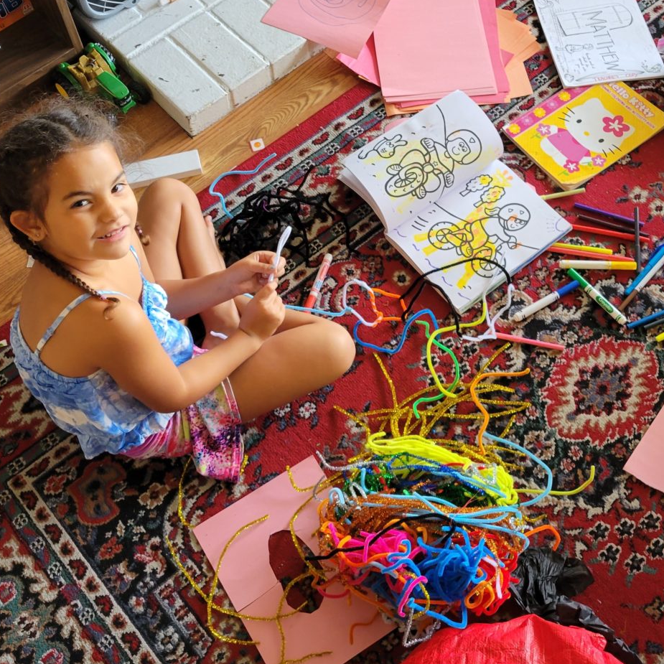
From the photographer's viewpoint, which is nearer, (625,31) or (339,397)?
(339,397)

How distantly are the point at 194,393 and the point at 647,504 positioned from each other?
704mm

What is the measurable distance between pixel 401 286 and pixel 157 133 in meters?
0.60

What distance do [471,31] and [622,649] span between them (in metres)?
1.19

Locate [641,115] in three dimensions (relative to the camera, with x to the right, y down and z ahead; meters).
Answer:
(0.60, -0.42, 1.42)

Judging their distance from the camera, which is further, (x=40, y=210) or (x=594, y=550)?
(x=594, y=550)

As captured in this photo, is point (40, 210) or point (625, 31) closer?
point (40, 210)

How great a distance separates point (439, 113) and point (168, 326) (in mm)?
669

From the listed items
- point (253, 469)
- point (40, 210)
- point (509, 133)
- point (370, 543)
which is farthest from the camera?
point (509, 133)

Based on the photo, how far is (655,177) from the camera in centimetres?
137

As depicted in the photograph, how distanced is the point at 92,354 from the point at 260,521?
1.35 ft

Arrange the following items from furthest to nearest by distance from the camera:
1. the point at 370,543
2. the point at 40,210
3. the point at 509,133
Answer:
the point at 509,133 > the point at 370,543 > the point at 40,210

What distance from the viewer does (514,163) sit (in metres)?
1.39

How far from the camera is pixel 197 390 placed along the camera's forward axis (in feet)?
3.12

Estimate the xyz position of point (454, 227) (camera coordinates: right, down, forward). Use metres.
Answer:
(0.22, -0.19, 1.31)

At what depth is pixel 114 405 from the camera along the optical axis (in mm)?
946

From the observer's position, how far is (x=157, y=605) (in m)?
1.08

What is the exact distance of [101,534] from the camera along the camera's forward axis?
3.69 feet

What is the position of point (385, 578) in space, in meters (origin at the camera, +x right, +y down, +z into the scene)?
(0.07, 0.33, 0.97)

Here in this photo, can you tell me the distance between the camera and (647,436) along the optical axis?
3.79 feet

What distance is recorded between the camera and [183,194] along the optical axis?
4.05 feet

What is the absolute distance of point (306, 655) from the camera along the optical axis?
40.7 inches

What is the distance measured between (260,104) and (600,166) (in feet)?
2.23
